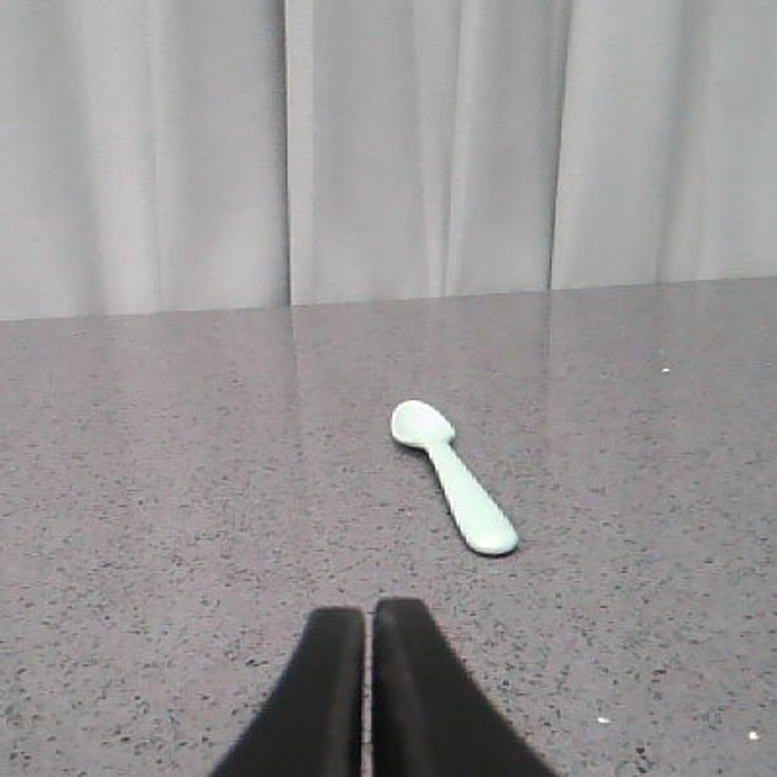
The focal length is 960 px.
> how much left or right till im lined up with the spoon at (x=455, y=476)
Just about 4.9 cm to the right.
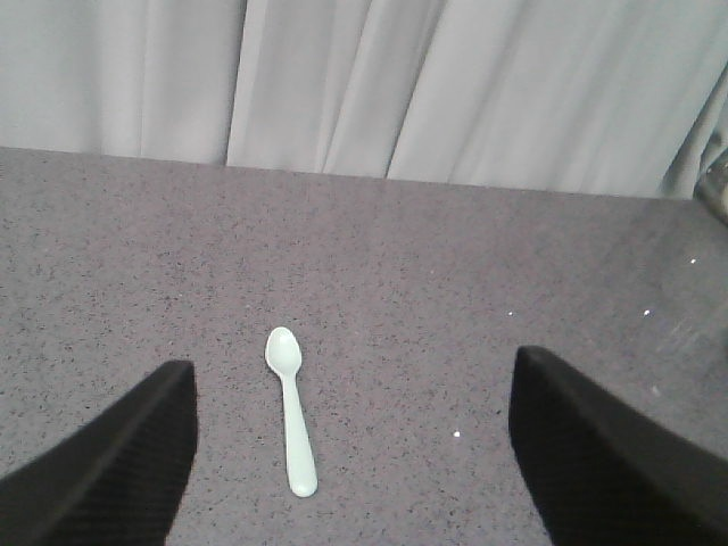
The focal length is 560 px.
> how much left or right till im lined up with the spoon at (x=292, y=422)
Just about 4.3 cm to the left.
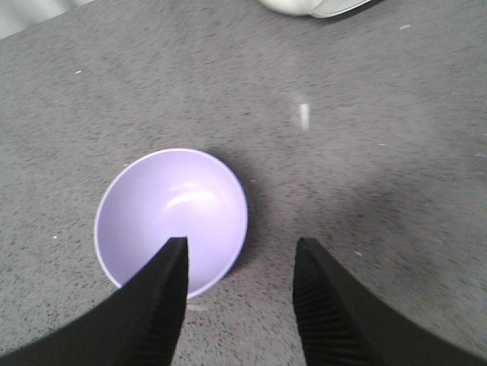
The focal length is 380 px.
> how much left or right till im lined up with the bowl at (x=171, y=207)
Just about 6.4 cm to the left.
